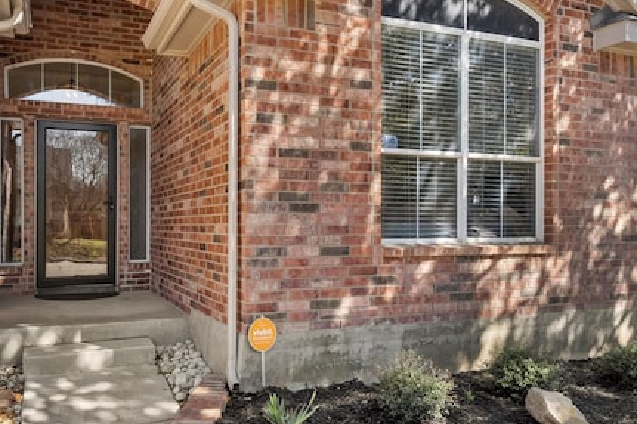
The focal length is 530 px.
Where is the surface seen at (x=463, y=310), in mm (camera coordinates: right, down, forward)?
(1328, 921, 5057)

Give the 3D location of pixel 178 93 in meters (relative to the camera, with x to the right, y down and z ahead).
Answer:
(-1.57, -1.31, 5.81)

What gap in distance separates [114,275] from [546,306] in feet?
17.1

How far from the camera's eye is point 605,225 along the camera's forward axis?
592 cm

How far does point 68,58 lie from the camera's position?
6.70m

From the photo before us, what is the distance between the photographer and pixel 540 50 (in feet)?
18.7

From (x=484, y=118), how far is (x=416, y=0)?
131 cm

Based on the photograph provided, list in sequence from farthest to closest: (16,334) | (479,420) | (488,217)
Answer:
(488,217)
(16,334)
(479,420)

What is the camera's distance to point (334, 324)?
174 inches

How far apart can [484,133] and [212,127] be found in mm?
2659

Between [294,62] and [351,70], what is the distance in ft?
1.68

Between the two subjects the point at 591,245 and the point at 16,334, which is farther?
the point at 591,245

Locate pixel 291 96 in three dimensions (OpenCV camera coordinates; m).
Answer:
(-0.22, -0.92, 4.28)

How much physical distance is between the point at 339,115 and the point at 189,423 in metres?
2.63

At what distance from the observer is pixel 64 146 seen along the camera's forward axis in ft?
22.2

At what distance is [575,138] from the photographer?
18.7 ft

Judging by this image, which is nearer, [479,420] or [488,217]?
[479,420]

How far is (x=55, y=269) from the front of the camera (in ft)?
22.0

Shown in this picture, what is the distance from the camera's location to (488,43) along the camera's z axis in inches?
215

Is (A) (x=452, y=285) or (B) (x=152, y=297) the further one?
(B) (x=152, y=297)

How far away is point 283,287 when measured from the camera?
4.21m

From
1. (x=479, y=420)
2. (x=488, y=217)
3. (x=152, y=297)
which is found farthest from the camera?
(x=152, y=297)

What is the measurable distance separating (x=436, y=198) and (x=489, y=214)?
0.66m
